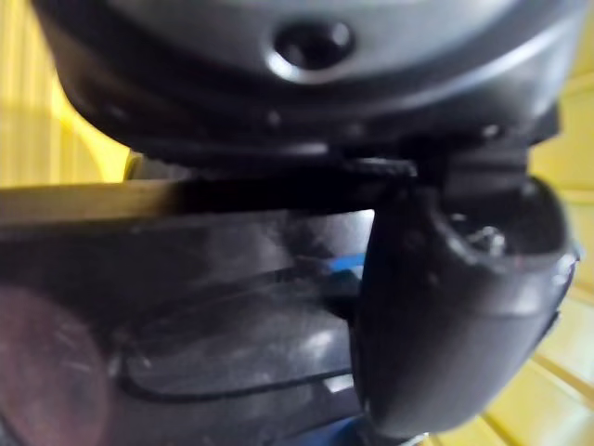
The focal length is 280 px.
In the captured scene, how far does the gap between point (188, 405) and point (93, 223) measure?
6.4cm

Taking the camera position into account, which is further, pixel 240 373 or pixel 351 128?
pixel 240 373

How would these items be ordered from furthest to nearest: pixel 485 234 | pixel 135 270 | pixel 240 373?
pixel 240 373 > pixel 135 270 > pixel 485 234

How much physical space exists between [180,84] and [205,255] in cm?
4.0

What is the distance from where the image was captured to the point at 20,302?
0.065m

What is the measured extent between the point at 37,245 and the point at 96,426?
0.059 m

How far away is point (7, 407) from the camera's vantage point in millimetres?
72

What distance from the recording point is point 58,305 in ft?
0.222

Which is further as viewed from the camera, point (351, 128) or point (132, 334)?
point (132, 334)

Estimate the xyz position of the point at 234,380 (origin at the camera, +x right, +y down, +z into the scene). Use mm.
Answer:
(-24, 46, 90)

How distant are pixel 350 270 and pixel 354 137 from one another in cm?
4.4

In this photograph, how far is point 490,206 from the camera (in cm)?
5.0

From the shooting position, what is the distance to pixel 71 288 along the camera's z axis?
67mm

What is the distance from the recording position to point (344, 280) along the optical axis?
85 mm

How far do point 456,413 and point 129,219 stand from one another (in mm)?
88

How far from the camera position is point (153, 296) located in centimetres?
7.3

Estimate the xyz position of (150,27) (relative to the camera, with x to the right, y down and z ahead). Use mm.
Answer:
(-23, -31, 40)

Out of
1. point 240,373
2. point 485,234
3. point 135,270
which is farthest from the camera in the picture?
point 240,373

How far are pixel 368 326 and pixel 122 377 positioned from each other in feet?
0.235

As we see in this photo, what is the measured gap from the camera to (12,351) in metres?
0.068

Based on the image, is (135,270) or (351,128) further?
(135,270)

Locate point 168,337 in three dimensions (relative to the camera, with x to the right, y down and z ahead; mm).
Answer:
(-39, 28, 78)

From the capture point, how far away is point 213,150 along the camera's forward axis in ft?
0.184
